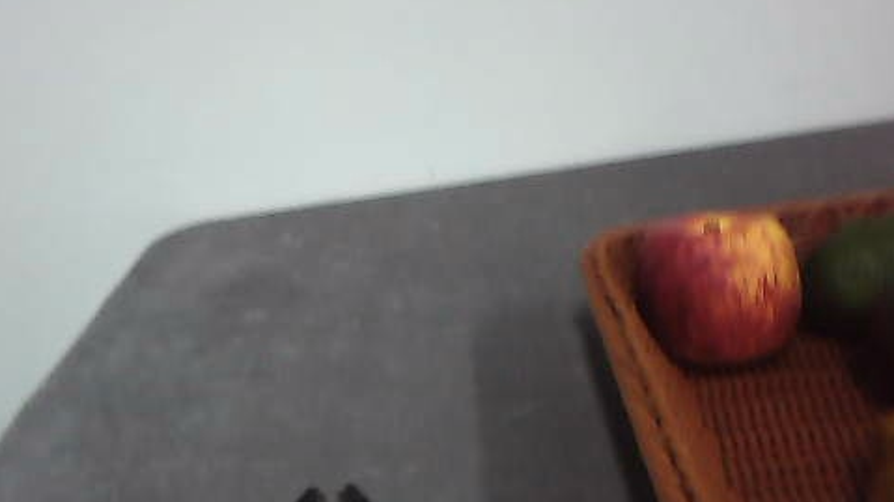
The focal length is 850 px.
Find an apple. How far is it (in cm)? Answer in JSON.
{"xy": [715, 271], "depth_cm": 37.6}
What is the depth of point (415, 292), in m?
0.573
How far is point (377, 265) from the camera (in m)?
0.628
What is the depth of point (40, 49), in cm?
72.7
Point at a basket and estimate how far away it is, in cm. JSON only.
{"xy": [756, 452], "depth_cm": 35.3}
